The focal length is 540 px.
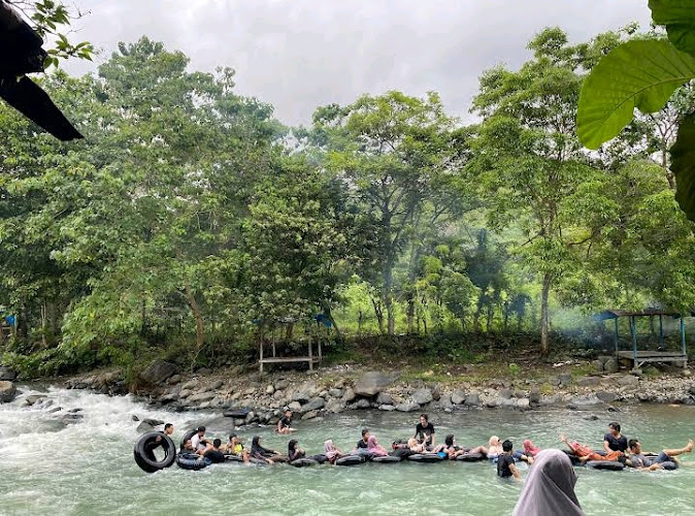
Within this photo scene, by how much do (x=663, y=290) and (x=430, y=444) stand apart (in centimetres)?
793

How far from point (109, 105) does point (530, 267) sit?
12799 mm

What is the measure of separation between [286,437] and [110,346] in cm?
851

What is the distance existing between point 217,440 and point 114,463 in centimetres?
190

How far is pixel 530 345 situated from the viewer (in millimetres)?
16875

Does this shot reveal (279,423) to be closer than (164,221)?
Yes

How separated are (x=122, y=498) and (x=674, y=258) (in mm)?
13132

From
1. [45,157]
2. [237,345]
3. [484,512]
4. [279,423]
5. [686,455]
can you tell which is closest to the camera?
[484,512]

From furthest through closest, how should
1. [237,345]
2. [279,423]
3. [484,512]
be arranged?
[237,345], [279,423], [484,512]

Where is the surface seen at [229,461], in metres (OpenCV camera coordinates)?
(-2.04, 3.52, 9.28)

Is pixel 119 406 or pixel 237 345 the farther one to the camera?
pixel 237 345

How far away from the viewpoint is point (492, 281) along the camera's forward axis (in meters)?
16.7

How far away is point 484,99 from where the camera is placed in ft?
47.6

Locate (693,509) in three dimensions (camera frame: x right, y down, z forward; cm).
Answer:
(447, 325, 695)

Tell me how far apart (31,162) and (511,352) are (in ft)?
49.1

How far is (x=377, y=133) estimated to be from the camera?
15.6 m

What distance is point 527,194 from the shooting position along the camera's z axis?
14.1 meters

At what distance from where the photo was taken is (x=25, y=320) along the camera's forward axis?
789 inches

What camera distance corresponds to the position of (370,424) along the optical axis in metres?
11.9

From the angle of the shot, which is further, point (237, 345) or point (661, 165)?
point (237, 345)

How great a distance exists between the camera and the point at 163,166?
14.0 m

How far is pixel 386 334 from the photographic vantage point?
17.2m

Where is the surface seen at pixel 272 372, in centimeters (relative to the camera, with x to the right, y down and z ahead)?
(-214, 327, 1541)
